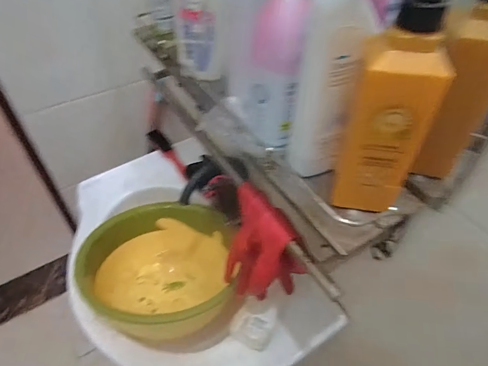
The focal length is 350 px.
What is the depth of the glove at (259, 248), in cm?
54.0
